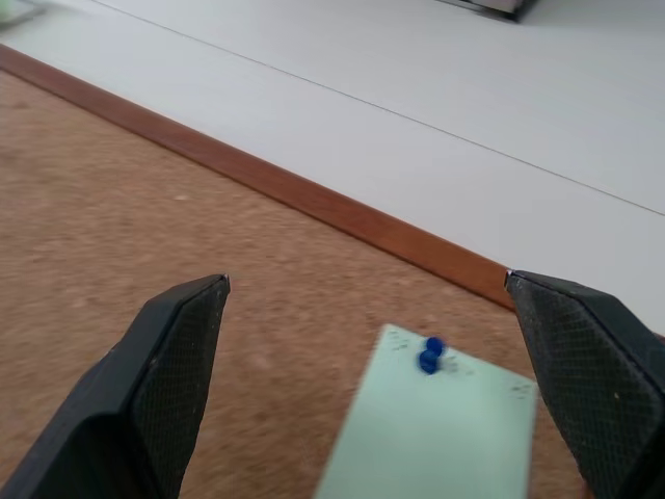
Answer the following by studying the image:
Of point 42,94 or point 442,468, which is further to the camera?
point 42,94

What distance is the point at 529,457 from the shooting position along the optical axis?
0.374 feet

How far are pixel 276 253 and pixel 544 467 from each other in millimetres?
110

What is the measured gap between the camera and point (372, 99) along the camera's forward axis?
255mm

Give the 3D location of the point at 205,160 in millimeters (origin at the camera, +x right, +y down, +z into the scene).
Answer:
(-56, -42, 192)

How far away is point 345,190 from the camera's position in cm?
19.7

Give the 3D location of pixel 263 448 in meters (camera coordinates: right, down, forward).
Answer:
(-0.017, 0.055, 0.113)

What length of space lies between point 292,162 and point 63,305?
11.8 centimetres

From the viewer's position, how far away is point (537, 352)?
0.292ft

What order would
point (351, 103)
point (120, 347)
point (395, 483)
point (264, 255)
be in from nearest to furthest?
point (120, 347)
point (395, 483)
point (264, 255)
point (351, 103)

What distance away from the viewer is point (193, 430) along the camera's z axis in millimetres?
77

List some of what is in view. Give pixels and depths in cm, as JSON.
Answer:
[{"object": "blue pushpin", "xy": [430, 356], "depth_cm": 12.7}, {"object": "pale green note", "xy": [443, 436], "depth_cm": 11.7}]

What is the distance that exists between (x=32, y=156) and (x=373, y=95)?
18.9 cm

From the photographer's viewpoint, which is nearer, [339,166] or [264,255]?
[264,255]

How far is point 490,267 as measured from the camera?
0.157m

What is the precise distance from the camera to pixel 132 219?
166 mm

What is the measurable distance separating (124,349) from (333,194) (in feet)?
0.413

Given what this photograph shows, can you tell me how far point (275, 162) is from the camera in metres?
0.207
